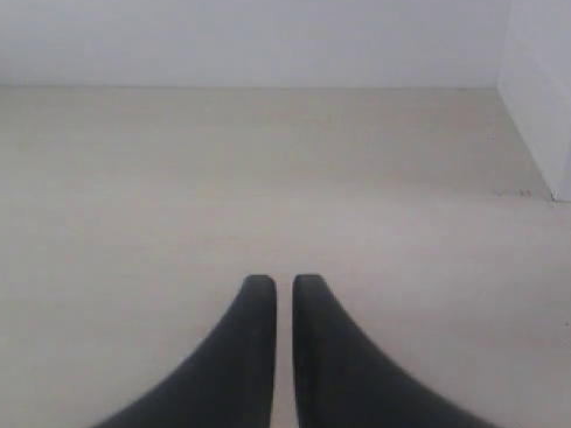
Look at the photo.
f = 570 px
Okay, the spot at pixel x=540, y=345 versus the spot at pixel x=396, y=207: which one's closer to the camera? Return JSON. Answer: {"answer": "spot at pixel x=540, y=345"}
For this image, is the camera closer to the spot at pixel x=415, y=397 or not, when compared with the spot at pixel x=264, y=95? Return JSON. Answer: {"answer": true}
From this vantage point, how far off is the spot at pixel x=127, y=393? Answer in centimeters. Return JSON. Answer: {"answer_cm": 30.1}
